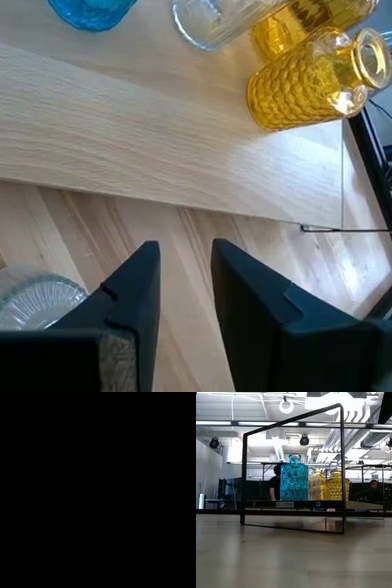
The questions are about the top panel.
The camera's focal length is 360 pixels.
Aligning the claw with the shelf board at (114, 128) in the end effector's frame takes 4.0 centimetres to the left and 0.9 centimetres up.
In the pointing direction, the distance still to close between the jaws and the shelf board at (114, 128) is 16.5 centimetres.
